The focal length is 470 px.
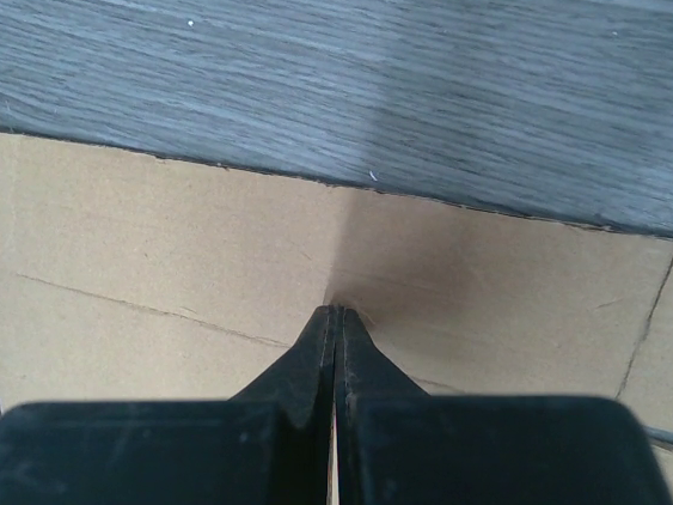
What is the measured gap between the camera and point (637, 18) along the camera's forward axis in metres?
0.103

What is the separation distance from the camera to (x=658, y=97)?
4.21 inches

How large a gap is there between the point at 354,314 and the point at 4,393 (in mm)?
196

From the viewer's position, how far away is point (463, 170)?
0.126 m

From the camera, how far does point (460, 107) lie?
4.77 inches

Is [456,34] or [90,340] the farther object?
[90,340]

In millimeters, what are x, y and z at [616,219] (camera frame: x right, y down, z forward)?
(71, -8, 118)

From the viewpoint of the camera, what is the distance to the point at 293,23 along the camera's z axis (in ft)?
0.418

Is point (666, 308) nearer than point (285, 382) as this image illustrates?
No

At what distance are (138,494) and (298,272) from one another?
123 millimetres

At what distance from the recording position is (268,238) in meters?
0.152

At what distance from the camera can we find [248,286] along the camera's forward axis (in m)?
0.161

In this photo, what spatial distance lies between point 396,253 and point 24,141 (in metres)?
0.142

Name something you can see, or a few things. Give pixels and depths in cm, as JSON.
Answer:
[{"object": "cardboard", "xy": [144, 253], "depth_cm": 17.1}]

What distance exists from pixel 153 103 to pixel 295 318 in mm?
83

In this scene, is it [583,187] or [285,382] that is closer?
[285,382]

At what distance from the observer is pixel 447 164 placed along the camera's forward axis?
127mm

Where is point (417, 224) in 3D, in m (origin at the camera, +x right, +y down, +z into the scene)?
(0.023, -0.008, 0.135)
